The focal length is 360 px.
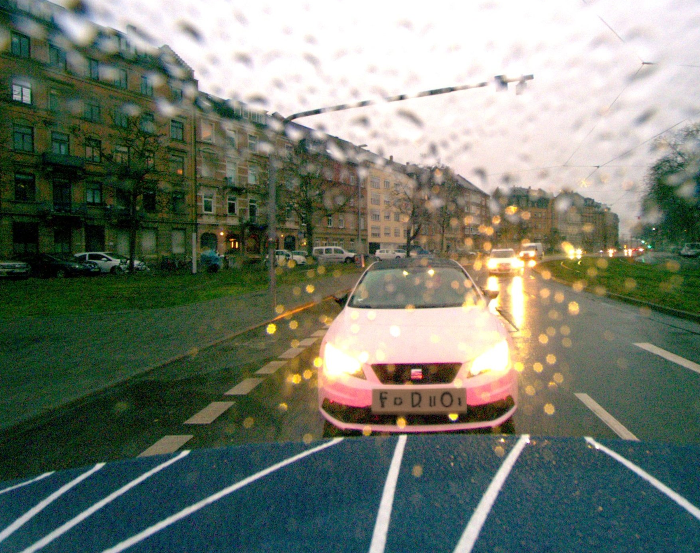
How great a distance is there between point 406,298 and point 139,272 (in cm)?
1984

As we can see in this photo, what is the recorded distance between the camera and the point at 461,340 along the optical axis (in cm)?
316

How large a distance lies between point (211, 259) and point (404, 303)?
66.4ft

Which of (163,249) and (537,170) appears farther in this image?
(163,249)

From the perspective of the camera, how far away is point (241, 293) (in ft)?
47.4

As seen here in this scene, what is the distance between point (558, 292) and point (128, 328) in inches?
495

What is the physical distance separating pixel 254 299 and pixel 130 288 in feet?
22.8

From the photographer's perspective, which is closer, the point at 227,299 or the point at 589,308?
the point at 589,308

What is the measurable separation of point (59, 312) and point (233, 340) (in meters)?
6.16

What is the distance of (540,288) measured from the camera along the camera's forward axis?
44.5 feet

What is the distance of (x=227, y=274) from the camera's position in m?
23.8

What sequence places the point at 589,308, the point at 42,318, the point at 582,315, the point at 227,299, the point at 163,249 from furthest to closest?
the point at 163,249 > the point at 227,299 > the point at 42,318 > the point at 589,308 > the point at 582,315

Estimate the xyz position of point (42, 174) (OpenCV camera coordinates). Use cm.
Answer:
(-2234, -774, 3043)

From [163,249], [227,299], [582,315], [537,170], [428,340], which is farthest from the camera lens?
[163,249]

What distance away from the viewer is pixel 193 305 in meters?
11.9

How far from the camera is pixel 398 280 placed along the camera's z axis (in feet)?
14.5

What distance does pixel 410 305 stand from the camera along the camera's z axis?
582 cm

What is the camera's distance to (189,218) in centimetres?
3816

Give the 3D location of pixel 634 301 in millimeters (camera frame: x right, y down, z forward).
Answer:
(7798, 701, 8849)

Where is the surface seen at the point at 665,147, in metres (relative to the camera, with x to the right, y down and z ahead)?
(36.06, -14.57, 35.31)

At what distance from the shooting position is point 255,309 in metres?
10.9

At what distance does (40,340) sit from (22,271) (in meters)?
15.0

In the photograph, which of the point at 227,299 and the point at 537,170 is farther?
the point at 537,170
